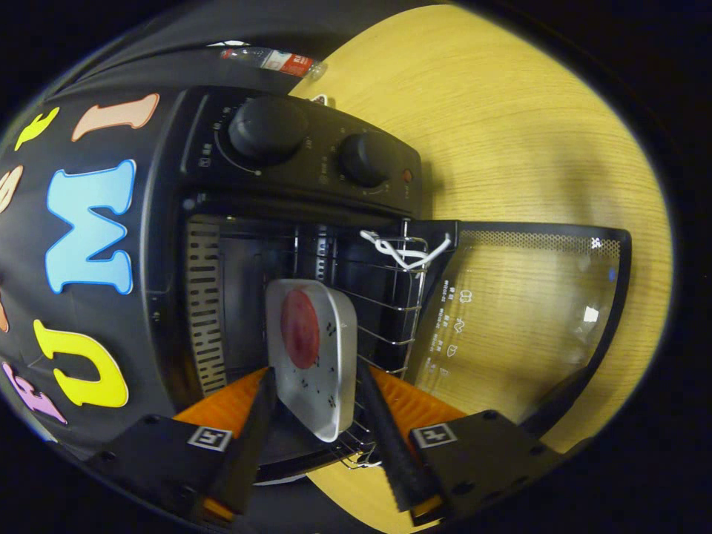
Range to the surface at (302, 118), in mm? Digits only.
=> 91
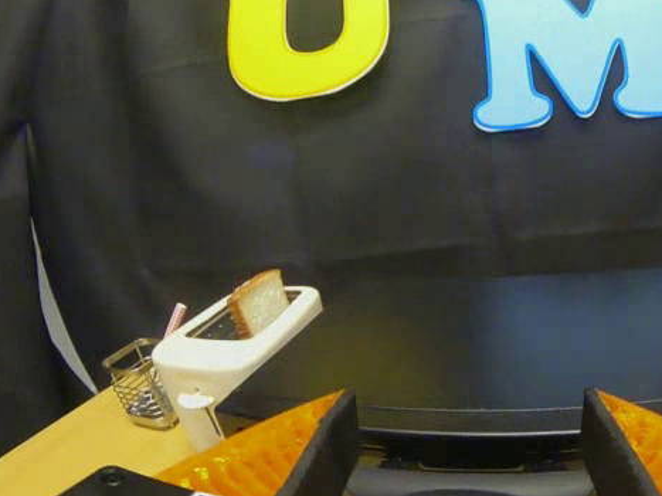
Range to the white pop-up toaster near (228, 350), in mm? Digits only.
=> 369
